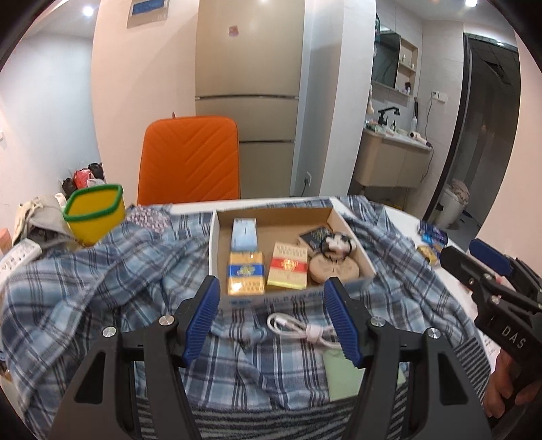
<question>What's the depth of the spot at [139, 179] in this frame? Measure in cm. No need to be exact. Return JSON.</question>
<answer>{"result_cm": 62}</answer>
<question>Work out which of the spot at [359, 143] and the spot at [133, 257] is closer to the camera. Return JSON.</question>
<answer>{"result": "spot at [133, 257]"}</answer>
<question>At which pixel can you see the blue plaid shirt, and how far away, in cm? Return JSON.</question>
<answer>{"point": [102, 278], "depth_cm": 17}</answer>
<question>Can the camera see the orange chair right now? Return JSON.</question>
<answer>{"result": true}</answer>
